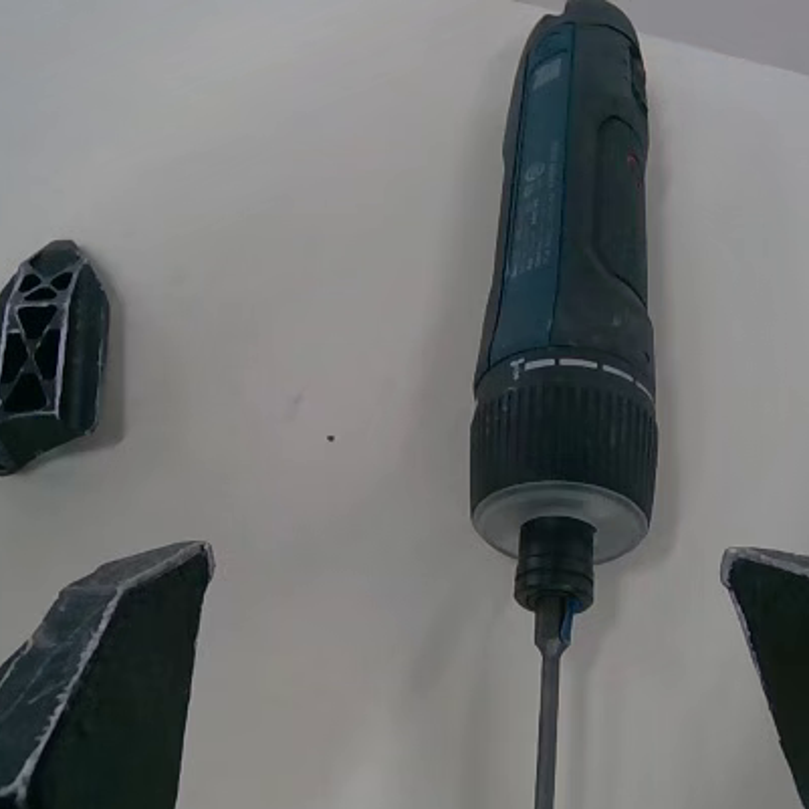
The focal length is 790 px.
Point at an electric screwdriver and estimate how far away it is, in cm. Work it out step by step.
Pixel: (563, 424)
Endpoints: (471, 468), (654, 468)
Size in the image = 654 − 471 = 183 px
Actual size ≈ 3.6 cm
Depth = focal length × actual size ÷ size in the image = 790 × 3.6 ÷ 183 = 15.5 cm
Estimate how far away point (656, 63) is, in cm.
22.8
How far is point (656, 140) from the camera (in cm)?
21.4
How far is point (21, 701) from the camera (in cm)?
6.3
